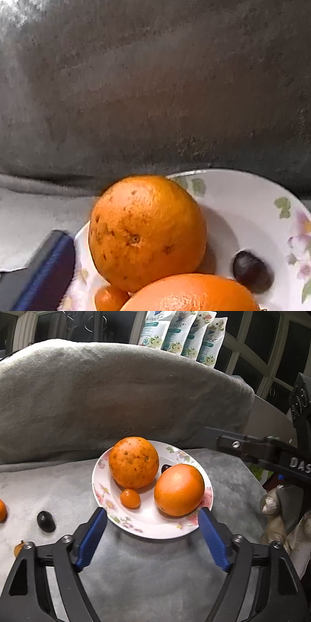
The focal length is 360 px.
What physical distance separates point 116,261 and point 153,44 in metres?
0.13

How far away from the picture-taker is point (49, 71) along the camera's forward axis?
24.0 centimetres

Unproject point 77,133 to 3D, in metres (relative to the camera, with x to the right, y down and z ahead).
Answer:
(-0.060, -0.017, 0.276)

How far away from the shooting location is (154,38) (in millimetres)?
199

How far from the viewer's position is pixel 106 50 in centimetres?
21.5

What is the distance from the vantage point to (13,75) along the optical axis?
0.26 m

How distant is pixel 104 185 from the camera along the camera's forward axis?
1.079 feet

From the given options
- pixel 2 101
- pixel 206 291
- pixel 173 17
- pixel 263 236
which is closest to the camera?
pixel 206 291

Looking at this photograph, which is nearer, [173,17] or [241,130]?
[173,17]

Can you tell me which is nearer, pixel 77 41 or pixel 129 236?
pixel 129 236

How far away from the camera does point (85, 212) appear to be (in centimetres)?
31.7

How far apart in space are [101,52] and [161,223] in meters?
0.11

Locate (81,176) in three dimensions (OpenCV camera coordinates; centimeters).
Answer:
(-7.0, 2.0, 33.6)

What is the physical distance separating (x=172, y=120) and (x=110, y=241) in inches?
3.51

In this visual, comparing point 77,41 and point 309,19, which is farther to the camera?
point 77,41

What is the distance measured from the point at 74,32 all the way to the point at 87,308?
0.585ft

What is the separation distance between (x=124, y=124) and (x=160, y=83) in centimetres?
4.8

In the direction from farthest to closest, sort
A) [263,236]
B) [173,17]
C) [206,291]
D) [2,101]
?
[2,101] > [263,236] > [173,17] > [206,291]

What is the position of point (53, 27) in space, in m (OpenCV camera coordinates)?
(-0.068, -0.081, 0.217)

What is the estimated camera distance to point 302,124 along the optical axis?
0.20 meters

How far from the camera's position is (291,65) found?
0.18 meters

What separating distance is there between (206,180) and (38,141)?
0.15 m

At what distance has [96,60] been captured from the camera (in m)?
0.22
